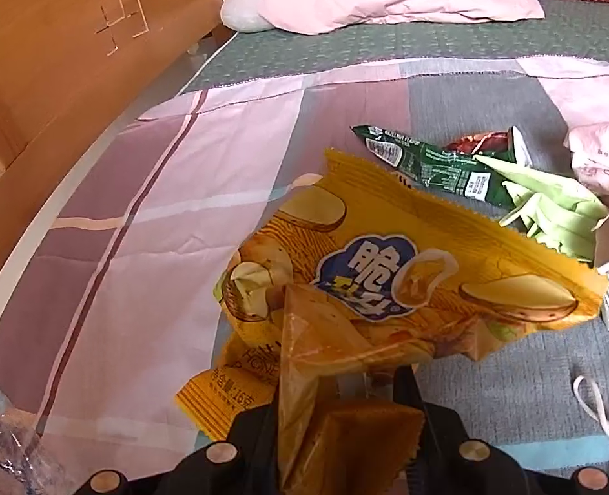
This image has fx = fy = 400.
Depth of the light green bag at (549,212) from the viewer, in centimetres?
20.1
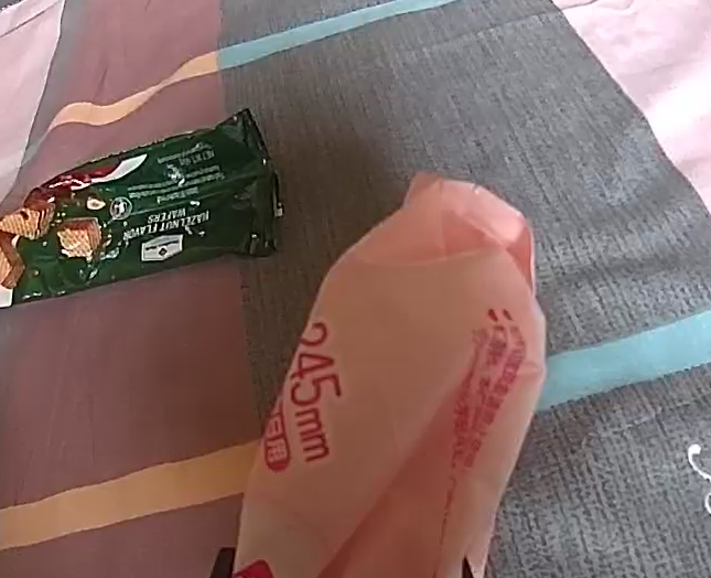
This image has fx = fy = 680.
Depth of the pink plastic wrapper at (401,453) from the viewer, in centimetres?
8.6
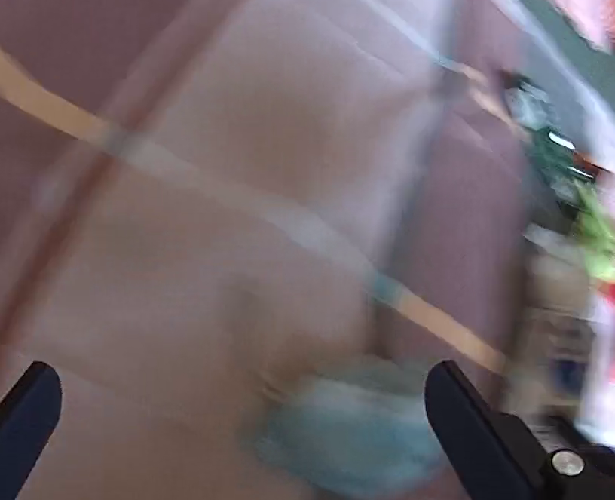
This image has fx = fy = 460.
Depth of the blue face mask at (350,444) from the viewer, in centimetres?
18.5
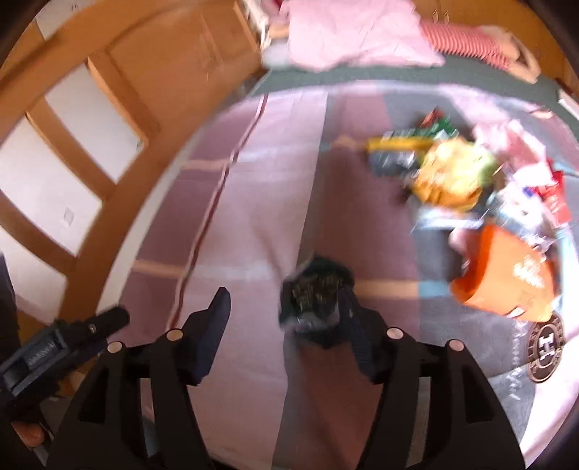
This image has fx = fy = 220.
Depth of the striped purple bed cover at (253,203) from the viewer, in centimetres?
28.9
